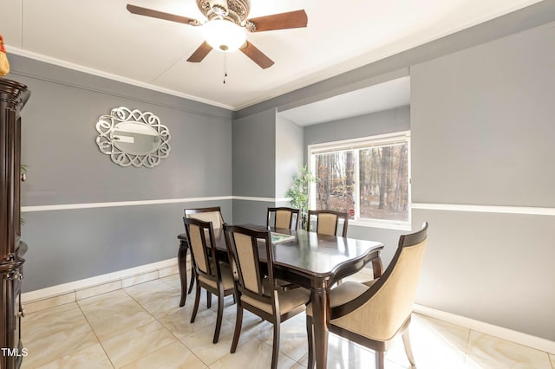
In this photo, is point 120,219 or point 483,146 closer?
point 483,146

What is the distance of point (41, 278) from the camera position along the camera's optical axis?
2.68 metres

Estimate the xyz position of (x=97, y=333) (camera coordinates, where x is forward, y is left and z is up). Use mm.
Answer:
(2215, 1638, -1354)

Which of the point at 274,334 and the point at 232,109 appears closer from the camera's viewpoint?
the point at 274,334

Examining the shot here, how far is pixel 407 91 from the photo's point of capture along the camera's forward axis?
9.43 ft

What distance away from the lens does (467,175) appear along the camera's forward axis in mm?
2197

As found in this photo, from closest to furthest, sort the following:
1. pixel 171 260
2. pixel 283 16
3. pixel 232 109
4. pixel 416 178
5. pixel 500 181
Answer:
1. pixel 283 16
2. pixel 500 181
3. pixel 416 178
4. pixel 171 260
5. pixel 232 109

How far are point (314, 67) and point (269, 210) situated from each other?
1.93m

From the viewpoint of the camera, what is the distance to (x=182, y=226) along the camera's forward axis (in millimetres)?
3883

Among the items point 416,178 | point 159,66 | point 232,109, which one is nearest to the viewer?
point 416,178

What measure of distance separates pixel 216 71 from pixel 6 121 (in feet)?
7.46

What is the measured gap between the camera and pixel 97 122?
310 cm

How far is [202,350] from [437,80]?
3.20 metres

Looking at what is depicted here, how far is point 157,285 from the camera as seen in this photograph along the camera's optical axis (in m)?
3.29

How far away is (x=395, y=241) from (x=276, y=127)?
2395 mm

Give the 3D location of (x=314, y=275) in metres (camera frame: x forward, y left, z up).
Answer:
(1.50, -0.23, -0.56)

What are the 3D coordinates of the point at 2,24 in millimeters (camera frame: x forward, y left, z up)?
(2180, 2467, 1434)

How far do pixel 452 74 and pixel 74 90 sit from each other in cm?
414

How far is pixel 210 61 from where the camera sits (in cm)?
287

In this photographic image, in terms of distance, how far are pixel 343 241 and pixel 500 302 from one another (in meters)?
1.36

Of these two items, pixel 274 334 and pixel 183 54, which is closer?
pixel 274 334

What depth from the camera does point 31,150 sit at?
2660mm

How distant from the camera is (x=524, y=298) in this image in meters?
1.96
